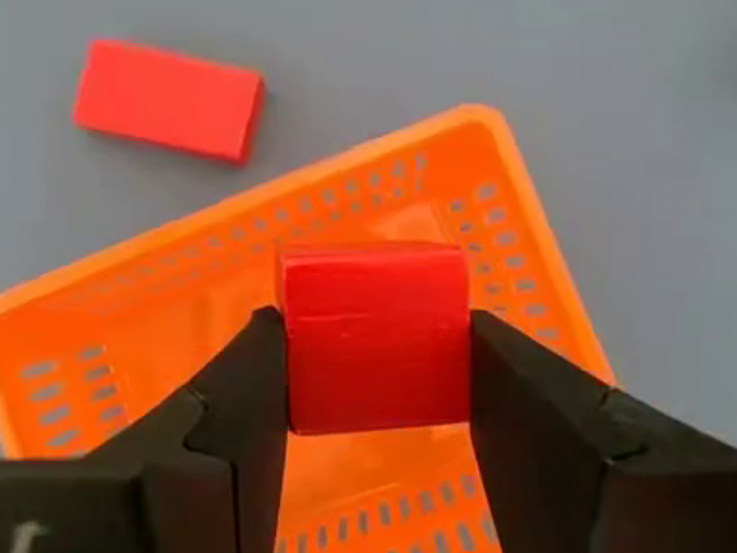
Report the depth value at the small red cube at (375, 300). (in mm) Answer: 94 millimeters.
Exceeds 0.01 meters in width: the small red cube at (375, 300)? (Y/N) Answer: Y.
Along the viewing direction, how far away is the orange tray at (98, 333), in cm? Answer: 20.8 centimeters.
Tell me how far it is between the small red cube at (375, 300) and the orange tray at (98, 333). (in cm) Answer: 14.3 centimeters.
